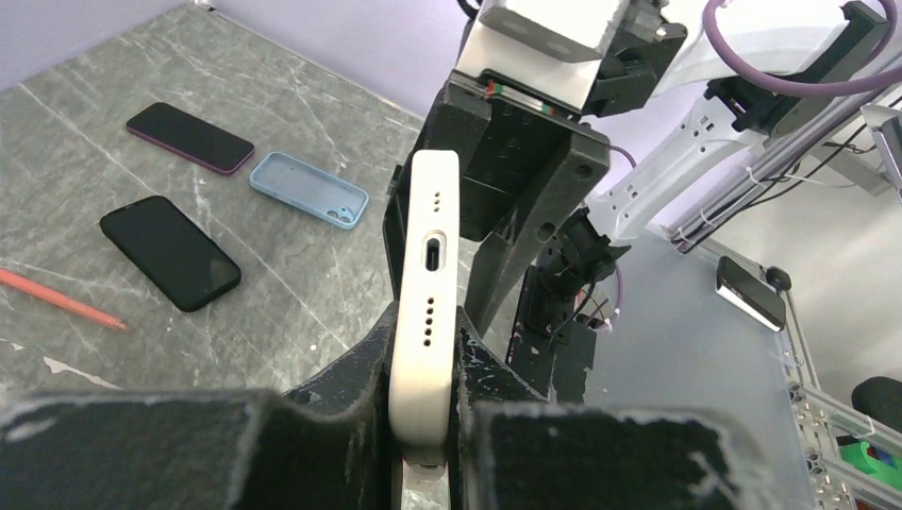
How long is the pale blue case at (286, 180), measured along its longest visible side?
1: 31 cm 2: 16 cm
2

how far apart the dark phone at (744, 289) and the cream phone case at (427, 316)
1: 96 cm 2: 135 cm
1

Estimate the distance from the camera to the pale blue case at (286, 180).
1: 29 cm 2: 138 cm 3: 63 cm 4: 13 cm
3

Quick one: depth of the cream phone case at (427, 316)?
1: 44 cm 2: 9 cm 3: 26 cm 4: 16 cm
2

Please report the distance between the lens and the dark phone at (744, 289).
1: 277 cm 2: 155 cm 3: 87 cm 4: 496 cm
3

